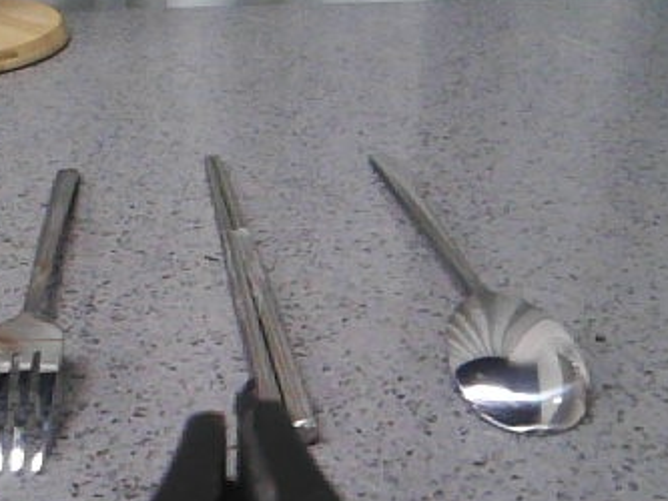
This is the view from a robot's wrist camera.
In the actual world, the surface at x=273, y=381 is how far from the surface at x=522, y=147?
20.9 centimeters
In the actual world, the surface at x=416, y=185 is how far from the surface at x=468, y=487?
17.7 centimeters
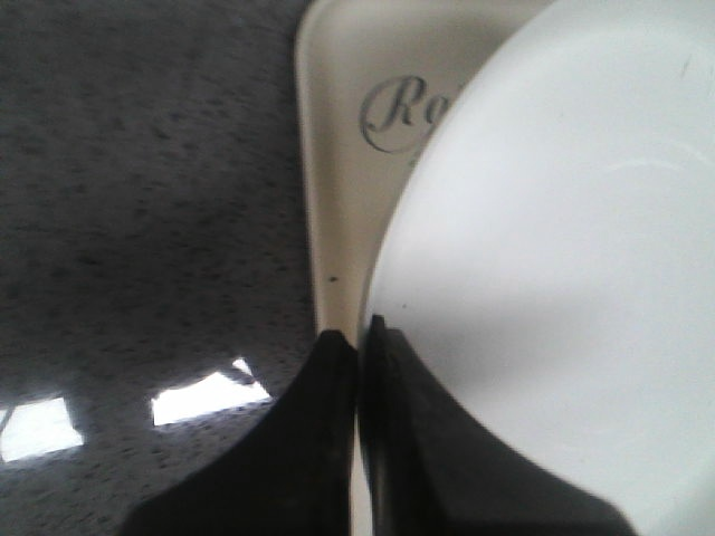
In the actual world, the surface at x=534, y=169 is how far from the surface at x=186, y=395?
14.4 centimeters
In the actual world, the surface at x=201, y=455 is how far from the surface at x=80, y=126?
12.4 centimeters
